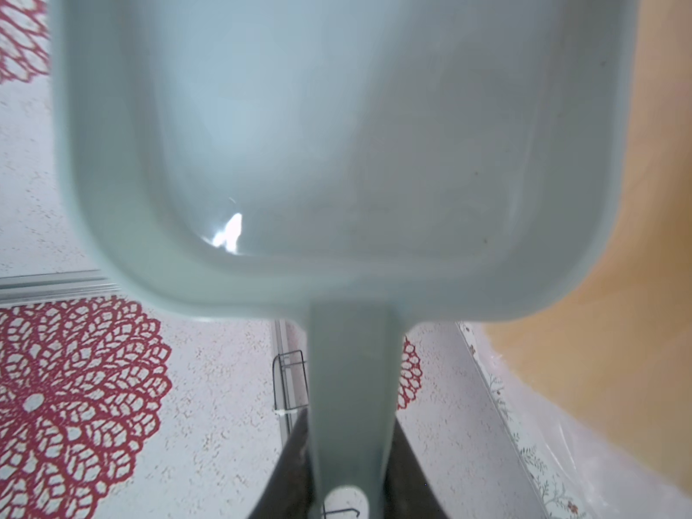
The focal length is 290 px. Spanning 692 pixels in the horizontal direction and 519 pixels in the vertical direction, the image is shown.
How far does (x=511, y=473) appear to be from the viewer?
0.53 meters

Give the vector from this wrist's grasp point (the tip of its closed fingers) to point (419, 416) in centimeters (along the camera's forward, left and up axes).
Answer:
(46.2, -14.2, -23.1)

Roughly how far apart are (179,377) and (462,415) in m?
0.53

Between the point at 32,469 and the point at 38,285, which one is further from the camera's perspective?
the point at 38,285

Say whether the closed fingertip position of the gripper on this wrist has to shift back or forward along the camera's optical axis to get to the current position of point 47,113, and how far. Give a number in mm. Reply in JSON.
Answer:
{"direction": "forward", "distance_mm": 248}

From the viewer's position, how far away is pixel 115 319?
1.773 ft

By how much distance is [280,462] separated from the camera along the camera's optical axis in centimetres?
7.5

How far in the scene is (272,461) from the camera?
468 millimetres

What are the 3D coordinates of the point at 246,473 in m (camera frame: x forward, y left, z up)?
(0.453, 0.154, -0.311)

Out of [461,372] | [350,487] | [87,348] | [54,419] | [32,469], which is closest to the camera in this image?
[350,487]

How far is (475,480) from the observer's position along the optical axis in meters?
0.51

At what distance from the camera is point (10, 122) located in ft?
1.12

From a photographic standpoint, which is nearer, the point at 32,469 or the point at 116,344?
the point at 32,469

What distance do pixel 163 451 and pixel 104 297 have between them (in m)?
0.30

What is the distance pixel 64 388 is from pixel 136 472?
0.18 meters

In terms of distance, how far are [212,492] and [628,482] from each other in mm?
508

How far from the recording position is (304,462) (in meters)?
0.07

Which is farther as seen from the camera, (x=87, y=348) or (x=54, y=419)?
(x=87, y=348)

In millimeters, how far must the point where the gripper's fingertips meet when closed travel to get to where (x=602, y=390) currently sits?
119

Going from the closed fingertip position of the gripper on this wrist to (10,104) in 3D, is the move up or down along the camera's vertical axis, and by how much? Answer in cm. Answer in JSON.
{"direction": "up", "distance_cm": 21.5}

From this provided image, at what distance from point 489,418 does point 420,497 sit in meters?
0.63

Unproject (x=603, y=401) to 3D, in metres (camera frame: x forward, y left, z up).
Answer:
(0.125, -0.111, -0.057)

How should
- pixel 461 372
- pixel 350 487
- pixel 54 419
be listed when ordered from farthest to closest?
1. pixel 461 372
2. pixel 54 419
3. pixel 350 487

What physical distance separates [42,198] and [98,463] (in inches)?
14.62

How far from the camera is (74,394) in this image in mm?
465

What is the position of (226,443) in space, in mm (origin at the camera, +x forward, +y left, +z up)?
(469, 191, -277)

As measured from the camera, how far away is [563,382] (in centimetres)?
13.8
